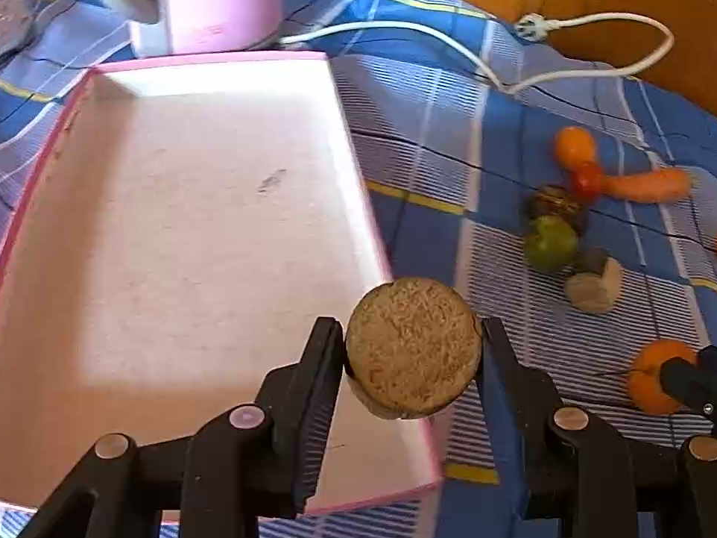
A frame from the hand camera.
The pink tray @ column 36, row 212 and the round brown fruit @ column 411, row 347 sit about 22.2 centimetres from each other.
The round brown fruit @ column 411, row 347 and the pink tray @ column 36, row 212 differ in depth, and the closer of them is the round brown fruit.
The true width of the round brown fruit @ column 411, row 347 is 3.3 centimetres.
